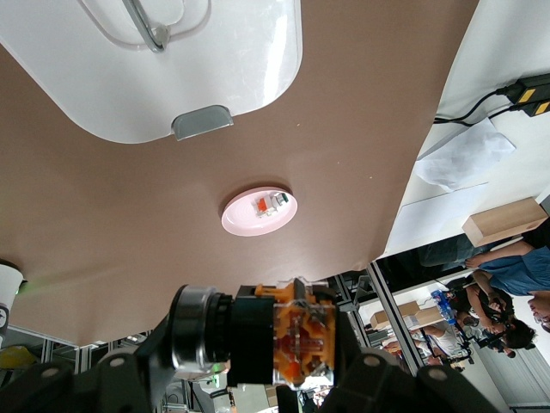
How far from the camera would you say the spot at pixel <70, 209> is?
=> 625 millimetres
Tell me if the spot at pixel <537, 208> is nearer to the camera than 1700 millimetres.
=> yep
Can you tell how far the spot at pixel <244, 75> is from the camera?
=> 324 millimetres
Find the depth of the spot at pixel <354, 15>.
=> 464 millimetres
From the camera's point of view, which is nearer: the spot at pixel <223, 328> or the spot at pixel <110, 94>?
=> the spot at pixel <223, 328>
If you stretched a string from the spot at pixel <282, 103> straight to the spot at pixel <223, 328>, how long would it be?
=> 481 millimetres
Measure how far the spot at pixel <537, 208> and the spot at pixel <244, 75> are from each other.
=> 1350 millimetres
